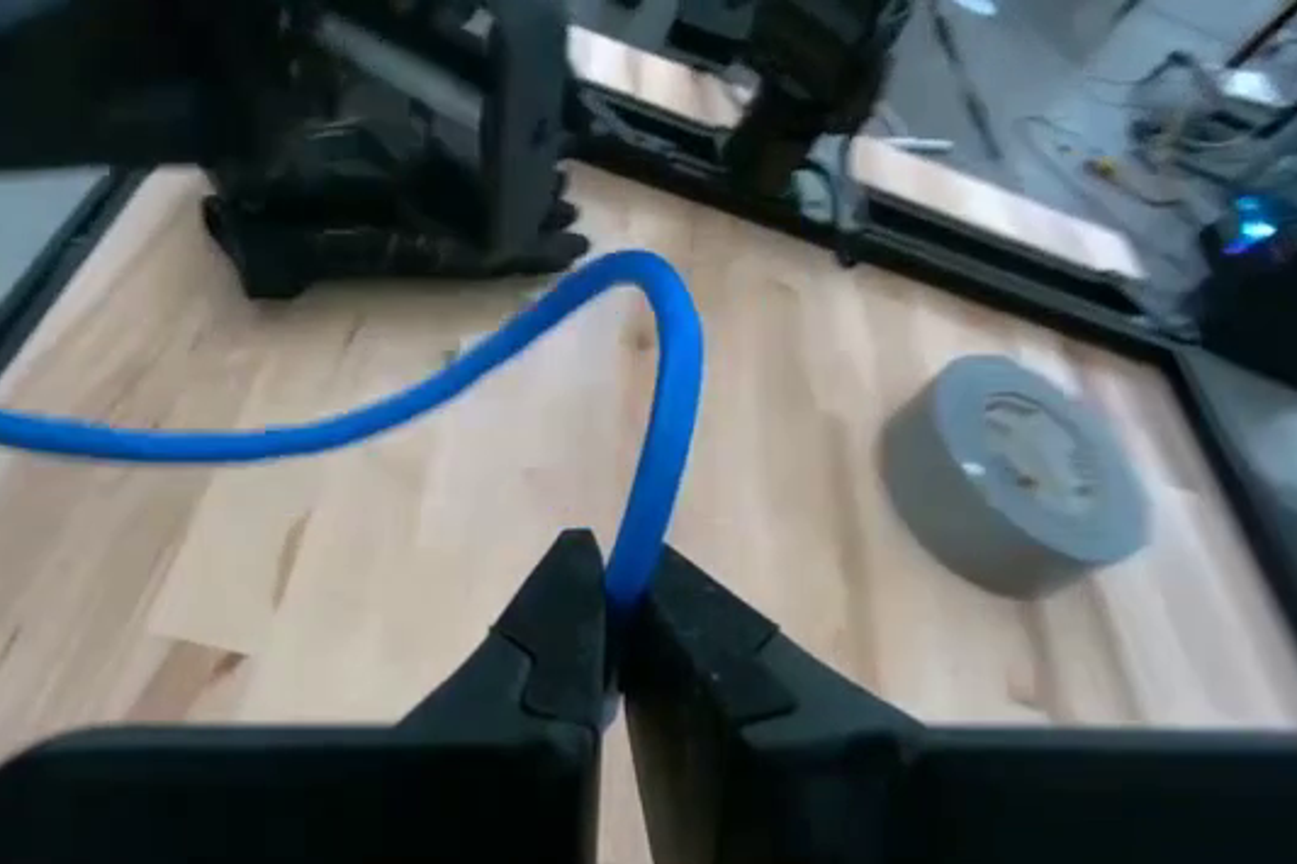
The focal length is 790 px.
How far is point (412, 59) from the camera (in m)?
0.149
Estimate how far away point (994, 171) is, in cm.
252.5
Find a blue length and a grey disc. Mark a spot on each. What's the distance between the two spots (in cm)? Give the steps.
Blue length: at (648, 509), depth ≈ 9.0 cm
Grey disc: at (1011, 483), depth ≈ 41.2 cm
Offset in the image plane ≈ 23.8 cm
Depth offset = 41.2 − 9.0 = 32.2 cm
Distance = √(offset in the image plane² + depth offset²) = √(23.8² + 32.2²) = 40.0 cm
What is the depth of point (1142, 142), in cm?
302.7
